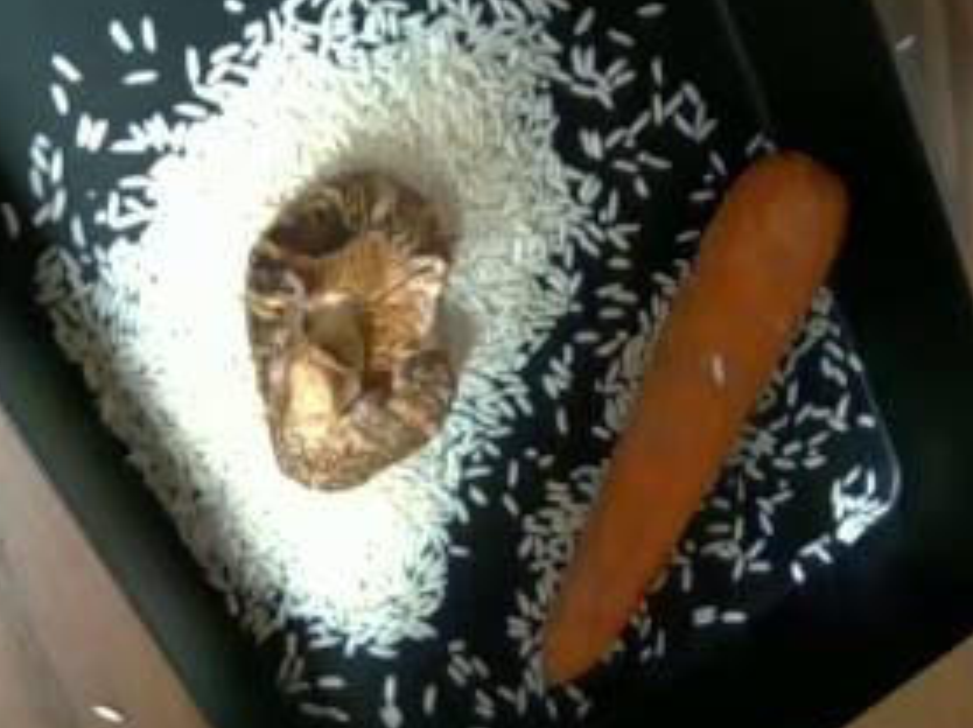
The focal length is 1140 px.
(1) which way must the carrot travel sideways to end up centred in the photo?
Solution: left
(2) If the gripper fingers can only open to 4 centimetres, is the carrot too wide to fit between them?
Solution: nope
